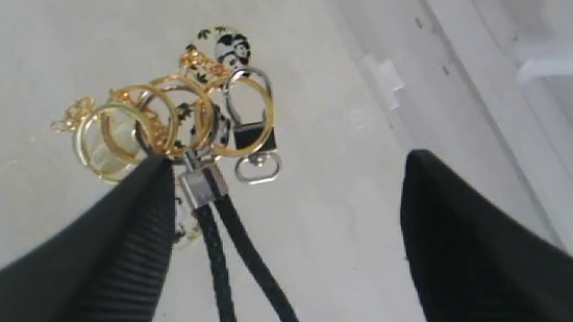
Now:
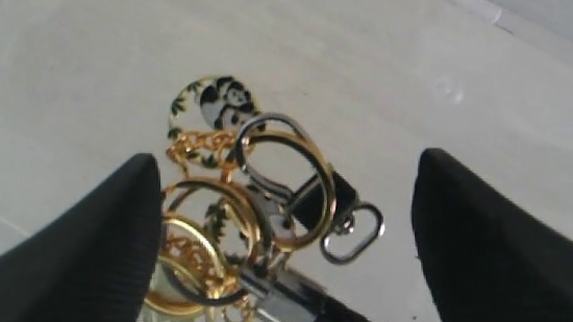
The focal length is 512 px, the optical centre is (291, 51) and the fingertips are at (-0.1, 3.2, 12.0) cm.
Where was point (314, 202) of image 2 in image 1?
[250, 135]
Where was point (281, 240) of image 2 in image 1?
[218, 146]
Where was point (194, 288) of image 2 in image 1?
[147, 143]
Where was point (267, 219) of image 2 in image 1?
[217, 130]
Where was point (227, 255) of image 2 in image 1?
[176, 138]
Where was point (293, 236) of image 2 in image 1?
[224, 148]
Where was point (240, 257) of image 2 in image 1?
[182, 144]
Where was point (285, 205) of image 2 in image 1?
[232, 128]
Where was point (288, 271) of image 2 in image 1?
[214, 165]
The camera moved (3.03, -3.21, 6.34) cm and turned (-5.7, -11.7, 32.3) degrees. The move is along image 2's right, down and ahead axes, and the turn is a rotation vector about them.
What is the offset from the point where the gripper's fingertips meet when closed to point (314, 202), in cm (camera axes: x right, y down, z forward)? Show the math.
In image 1: (250, 135)
Lens distortion: small
Without the rotation = (250, 135) rotated by (5.7, 11.7, -32.3) degrees = (387, 67)
Parallax in y = 67 - 202 = -135 px
Pixels from centre = 67 - 51 = 16 px
Depth = (focal length · move down - pixels from centre · move ahead) / parallax = (512 · (-3.21) - 16 · 6.34) / (-135) = (-1643.52 - 101.44) / (-135) = -1744.96 / (-135) = 12.9 cm
Right of the camera = (x - centre x) · depth / focal length = (314 - 291) · 12.9 / 512 = 0.6 cm
Down from the camera = (y - centre y) · depth / focal length = (202 - 51) · 12.9 / 512 = 3.8 cm
From the fingertips = (right, down, depth) - fingertips = (0.6, 3.8, 12.9) - (-0.1, 3.2, 12.0) = (0.7, 0.6, 0.9) cm
If I closed now, would that point be between the fingertips? maybe
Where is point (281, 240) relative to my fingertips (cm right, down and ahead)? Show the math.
In image 1: (218, 146)
Lens distortion: small
Without the rotation = (218, 146) rotated by (5.7, 11.7, -32.3) degrees = (365, 92)
Parallax in y = 92 - 240 = -148 px
Pixels from centre = 92 - 51 = 41 px
Depth = (focal length · move down - pixels from centre · move ahead) / parallax = (512 · (-3.21) - 41 · 6.34) / (-148) = (-1643.52 - 259.94) / (-148) = -1903.46 / (-148) = 12.9 cm
Right of the camera = (x - centre x) · depth / focal length = (281 - 291) · 12.9 / 512 = -0.3 cm
Down from the camera = (y - centre y) · depth / focal length = (240 - 51) · 12.9 / 512 = 4.8 cm
From the fingertips = (right, down, depth) - fingertips = (-0.3, 4.8, 12.9) - (-0.1, 3.2, 12.0) = (-0.2, 1.6, 0.9) cm
If I closed now, would that point be between the fingertips? maybe
